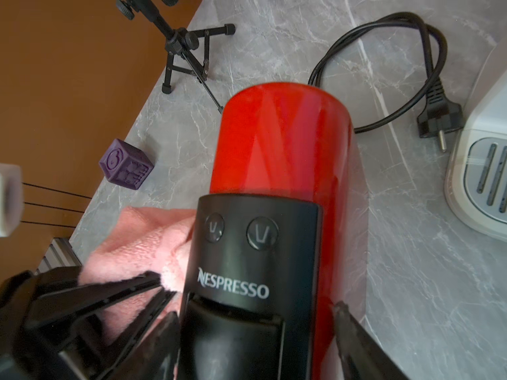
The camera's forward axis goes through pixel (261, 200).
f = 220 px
Report the 3D vector pointing from the gripper's fingertips to the black plug. Axes: x right, y up, z backward. Units: inches.
=> (7.2, 4.8, -5.1)
